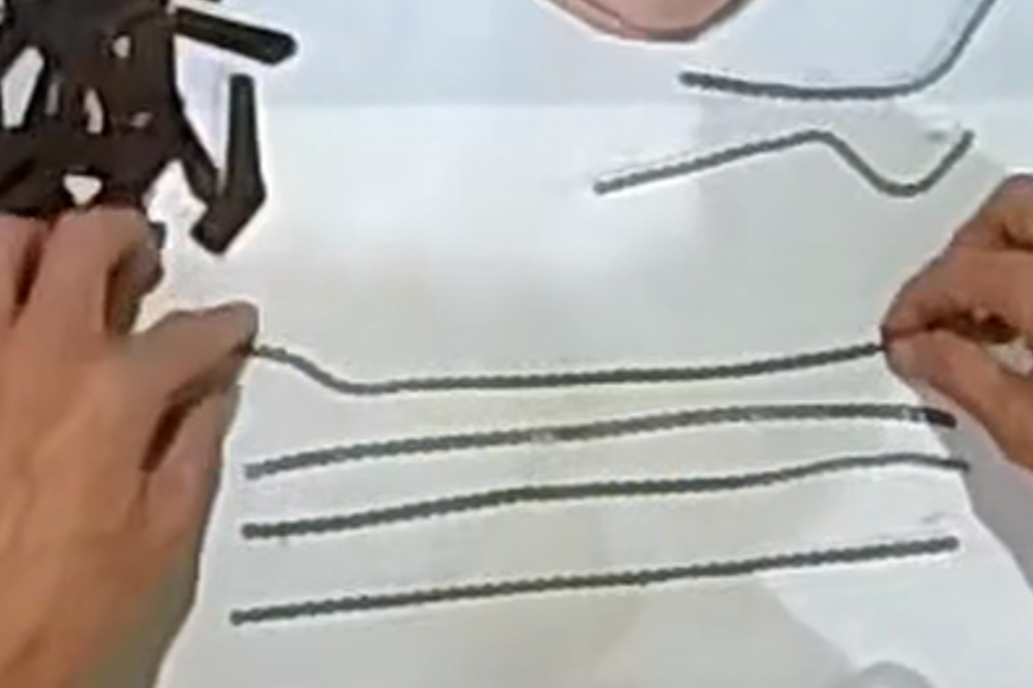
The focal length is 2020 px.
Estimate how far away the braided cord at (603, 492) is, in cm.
66.6
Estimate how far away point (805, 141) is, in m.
0.679
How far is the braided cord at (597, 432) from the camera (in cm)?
66.4
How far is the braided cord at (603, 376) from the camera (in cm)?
67.1
